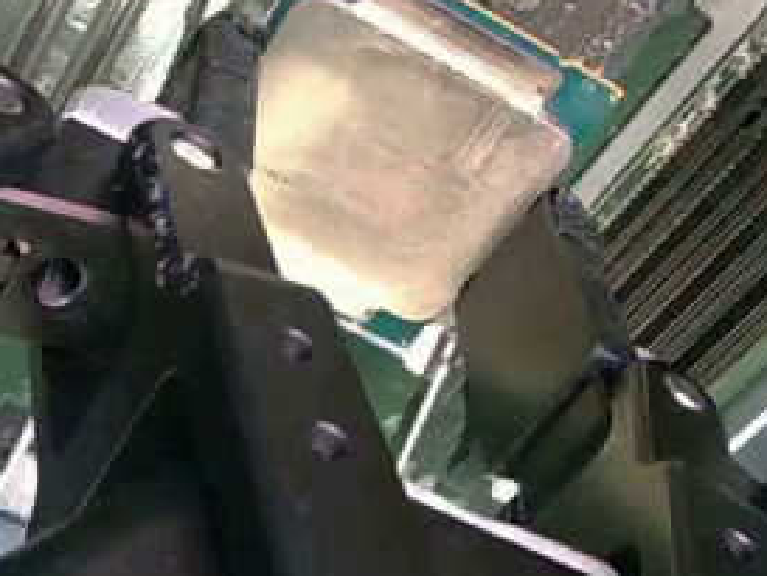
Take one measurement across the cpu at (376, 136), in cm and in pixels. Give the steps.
Actual span: about 4.1 cm
Endpoints: (259, 65), (516, 222)
Span in the image = sqrt((516 - 259)^2 + (222 - 65)^2) = 301 px
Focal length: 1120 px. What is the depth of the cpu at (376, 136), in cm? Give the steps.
Depth = focal length * actual span / span in the image = 1120 * 4.1 / 301 = 15.3 cm
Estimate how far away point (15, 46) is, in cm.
17.8
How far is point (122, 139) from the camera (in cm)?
11.9
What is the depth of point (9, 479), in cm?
23.7
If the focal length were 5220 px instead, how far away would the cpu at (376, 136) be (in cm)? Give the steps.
Depth = focal length * actual span / span in the image = 5220 * 4.1 / 301 = 71.1 cm
